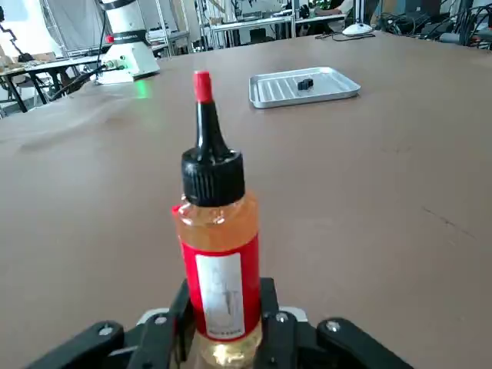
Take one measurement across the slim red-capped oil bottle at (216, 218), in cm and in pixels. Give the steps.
Real span ≈ 3.0 cm
Edges: (176, 220), (257, 218)
Span in the image = √((257 − 176)² + (220 − 218)²) = 81 px
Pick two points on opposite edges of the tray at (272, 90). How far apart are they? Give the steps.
Real span ≈ 20.0 cm
Edges: (249, 92), (350, 80)
Span in the image = √((350 − 249)² + (92 − 80)²) = 102 px
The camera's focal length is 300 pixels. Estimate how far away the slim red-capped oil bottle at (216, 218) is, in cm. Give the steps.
Depth = focal length × real span / span in the image = 300 × 3.0 / 81 = 11.1 cm
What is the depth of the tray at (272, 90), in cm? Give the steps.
Depth = focal length × real span / span in the image = 300 × 20.0 / 102 = 58.8 cm
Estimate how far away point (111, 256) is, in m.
0.235
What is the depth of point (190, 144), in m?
0.425
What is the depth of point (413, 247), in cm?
20.3
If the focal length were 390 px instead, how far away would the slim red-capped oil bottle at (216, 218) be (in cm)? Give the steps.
Depth = focal length × real span / span in the image = 390 × 3.0 / 81 = 14.4 cm
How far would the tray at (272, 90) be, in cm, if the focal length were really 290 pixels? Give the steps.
Depth = focal length × real span / span in the image = 290 × 20.0 / 102 = 56.9 cm
